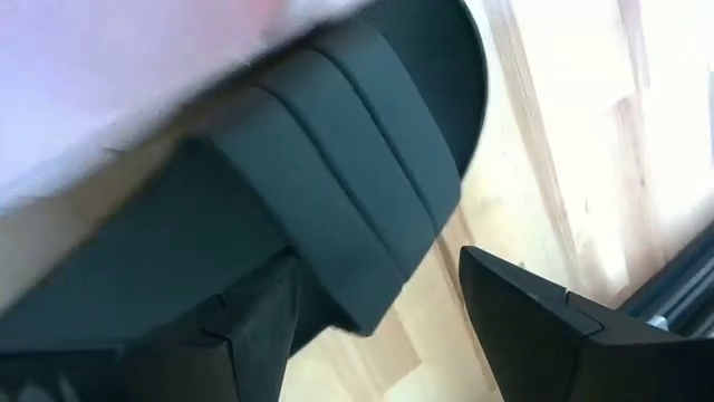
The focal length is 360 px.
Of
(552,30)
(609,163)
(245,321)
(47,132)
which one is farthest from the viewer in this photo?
(609,163)

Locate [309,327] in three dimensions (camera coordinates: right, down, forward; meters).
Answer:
(-0.021, 0.057, 0.163)

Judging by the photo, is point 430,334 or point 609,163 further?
point 609,163

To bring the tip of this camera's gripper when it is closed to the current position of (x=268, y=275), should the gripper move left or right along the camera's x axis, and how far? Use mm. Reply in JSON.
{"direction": "left", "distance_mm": 31}

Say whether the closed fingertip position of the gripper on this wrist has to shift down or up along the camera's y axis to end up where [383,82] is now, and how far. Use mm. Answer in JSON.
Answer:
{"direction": "up", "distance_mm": 63}

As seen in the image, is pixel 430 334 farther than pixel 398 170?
Yes

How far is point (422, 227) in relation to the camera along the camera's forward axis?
5.90 inches

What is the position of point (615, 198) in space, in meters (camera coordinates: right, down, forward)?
(0.185, -0.001, 0.256)

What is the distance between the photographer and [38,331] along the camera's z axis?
5.19 inches

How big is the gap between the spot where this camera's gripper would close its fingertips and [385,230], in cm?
3.2

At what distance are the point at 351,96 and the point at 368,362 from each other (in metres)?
0.141

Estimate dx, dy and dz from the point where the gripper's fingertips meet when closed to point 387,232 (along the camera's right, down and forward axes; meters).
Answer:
(0.002, -0.006, 0.032)

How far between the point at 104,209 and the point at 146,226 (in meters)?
0.015

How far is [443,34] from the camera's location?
17.2 cm

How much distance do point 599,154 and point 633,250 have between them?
9.3cm

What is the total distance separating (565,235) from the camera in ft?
0.792

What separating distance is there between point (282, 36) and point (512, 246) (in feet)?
0.577

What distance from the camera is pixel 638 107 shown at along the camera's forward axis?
248mm

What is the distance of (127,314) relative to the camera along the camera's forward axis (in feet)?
0.471

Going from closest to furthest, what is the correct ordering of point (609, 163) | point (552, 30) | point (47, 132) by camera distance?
point (47, 132), point (552, 30), point (609, 163)

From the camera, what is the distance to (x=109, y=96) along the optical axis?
0.125m

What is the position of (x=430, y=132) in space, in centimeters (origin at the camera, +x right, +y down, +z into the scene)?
(3.0, -2.8, 14.9)

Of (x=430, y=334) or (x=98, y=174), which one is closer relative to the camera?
(x=98, y=174)

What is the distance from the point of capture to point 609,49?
0.227m

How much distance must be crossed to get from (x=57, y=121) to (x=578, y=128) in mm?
266

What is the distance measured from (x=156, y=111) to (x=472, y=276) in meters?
0.122

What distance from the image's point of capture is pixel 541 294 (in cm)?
7.4
